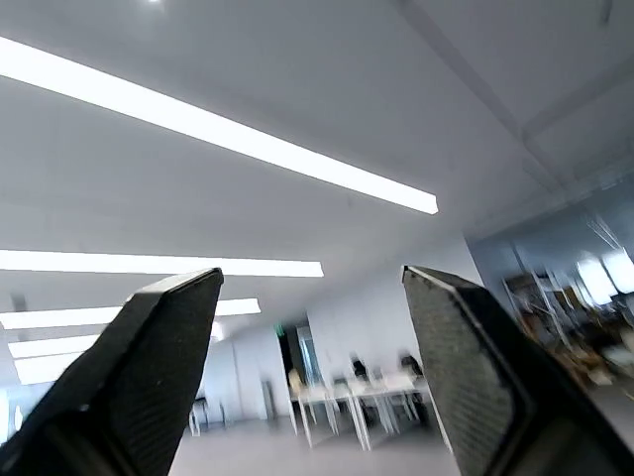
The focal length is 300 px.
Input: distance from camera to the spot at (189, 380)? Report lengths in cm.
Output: The camera is 7 centimeters from the spot at (189, 380).
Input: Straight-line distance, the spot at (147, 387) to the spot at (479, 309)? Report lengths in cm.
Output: Roughly 7 centimeters in a straight line.
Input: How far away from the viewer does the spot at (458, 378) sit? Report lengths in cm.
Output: About 6 centimeters.
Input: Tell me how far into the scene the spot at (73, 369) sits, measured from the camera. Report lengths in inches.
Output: It's 2 inches away.
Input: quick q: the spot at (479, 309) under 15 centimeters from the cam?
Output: Yes
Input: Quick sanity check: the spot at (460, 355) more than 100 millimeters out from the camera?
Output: No
